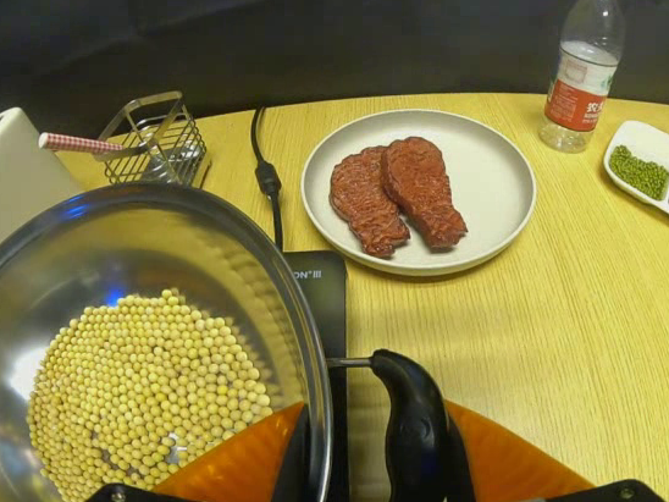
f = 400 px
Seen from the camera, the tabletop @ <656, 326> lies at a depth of 23 cm.
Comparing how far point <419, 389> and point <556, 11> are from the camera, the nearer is point <419, 389>.
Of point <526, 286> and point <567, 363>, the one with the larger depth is point <526, 286>.
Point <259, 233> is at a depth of 17 cm.
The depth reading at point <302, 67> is 43 cm.
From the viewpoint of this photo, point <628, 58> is 36 cm away.
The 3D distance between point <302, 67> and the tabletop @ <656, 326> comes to 49 cm.
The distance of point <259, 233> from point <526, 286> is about 22 cm.
